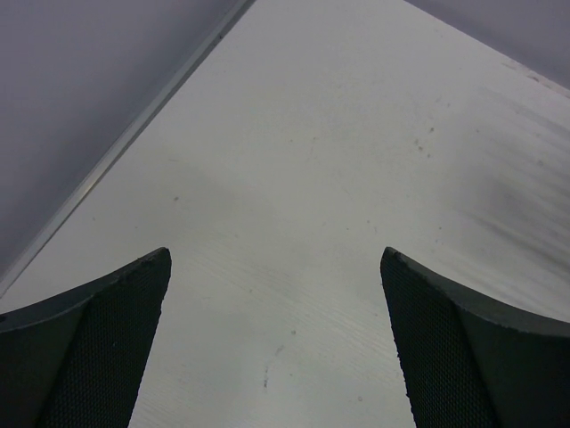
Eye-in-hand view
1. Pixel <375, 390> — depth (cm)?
Approximately 34.8 centimeters.
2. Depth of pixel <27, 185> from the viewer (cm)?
Approximately 35.2 centimeters.
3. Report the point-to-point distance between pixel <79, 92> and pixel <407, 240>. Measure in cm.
Approximately 39.4 centimeters.
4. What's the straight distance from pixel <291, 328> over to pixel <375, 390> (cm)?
Approximately 10.4 centimeters.
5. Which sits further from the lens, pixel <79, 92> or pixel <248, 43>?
Pixel <248, 43>.
